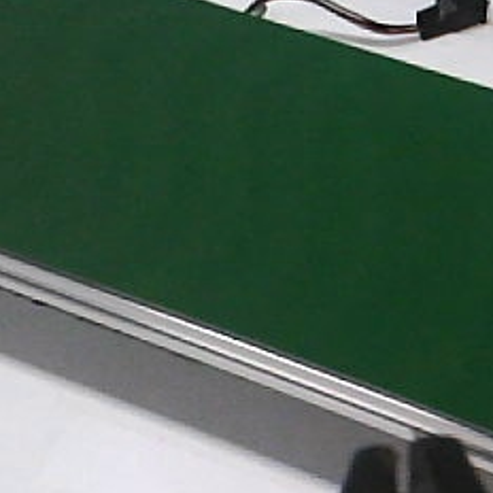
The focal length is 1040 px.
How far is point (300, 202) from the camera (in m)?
0.374
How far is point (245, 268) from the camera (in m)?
0.353
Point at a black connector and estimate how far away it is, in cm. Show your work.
Pixel: (460, 9)
Opposite edges: (417, 21), (486, 0)
Span in pixels = √((486 - 417)² + (21 - 0)²) = 72 px
Physical span ≈ 3.9 cm
Distance from the camera = focal length · physical span / span in pixels = 1040 · 3.9 / 72 = 56.3 cm
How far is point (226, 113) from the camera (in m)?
0.402
